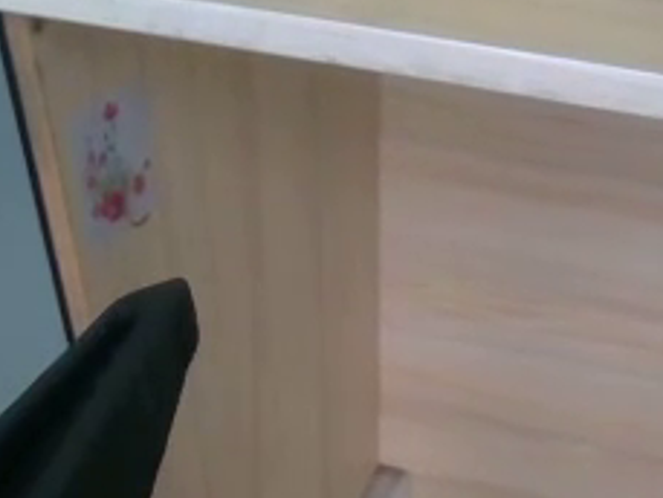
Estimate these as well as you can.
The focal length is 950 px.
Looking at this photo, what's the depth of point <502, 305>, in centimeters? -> 93.1 cm from the camera.
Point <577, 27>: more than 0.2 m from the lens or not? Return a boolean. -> true
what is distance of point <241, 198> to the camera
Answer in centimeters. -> Depth: 71.0 cm.
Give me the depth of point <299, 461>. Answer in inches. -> Close to 35.6 in.
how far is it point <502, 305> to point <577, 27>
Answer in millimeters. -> roughly 545 mm
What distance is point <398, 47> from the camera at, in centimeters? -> Maybe 41.1 cm.
